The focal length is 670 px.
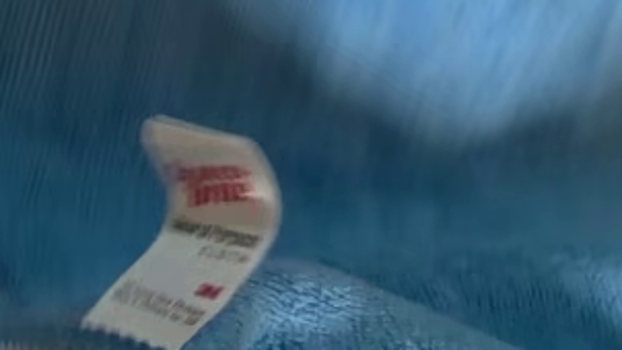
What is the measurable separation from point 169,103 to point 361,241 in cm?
8.5

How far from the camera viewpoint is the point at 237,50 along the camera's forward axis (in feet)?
0.63

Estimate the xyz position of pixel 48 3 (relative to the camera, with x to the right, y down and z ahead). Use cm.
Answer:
(-6.3, -4.2, 15.2)

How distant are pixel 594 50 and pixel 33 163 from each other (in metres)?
0.24

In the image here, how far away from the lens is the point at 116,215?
176mm

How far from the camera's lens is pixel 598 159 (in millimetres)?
324

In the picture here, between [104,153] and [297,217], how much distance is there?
0.07 metres

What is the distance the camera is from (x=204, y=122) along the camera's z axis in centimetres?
19.0

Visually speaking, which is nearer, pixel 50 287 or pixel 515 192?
pixel 50 287

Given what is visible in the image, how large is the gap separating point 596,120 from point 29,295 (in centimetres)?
25.3

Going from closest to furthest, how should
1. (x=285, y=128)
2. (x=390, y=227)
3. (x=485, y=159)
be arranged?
(x=285, y=128) → (x=390, y=227) → (x=485, y=159)

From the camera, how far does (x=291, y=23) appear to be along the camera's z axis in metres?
0.20

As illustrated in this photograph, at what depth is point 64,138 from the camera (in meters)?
0.16

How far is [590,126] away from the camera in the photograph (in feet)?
1.03

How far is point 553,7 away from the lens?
275mm

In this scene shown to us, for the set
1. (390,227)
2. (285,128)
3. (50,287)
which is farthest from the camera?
(390,227)

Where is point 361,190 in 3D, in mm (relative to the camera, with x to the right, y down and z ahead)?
(16, 5, 235)

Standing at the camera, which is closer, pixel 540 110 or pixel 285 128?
pixel 285 128

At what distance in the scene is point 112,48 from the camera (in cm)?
16.7

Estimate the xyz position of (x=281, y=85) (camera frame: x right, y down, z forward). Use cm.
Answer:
(-1.0, -2.7, 20.4)

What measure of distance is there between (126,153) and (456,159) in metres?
0.13

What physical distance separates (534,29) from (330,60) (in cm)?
9.9

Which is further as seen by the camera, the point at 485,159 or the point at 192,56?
the point at 485,159
